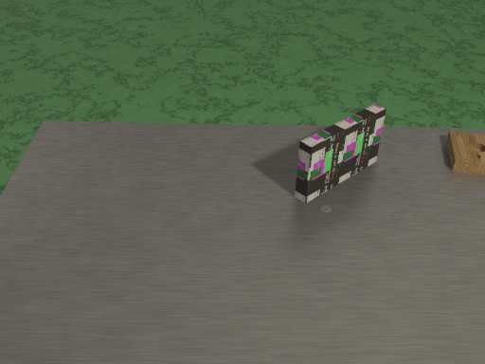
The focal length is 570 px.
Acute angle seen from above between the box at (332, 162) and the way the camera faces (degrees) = 46
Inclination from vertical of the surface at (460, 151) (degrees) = 90
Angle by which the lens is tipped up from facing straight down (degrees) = 55
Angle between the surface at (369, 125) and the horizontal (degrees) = 90
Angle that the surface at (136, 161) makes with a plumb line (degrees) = 90
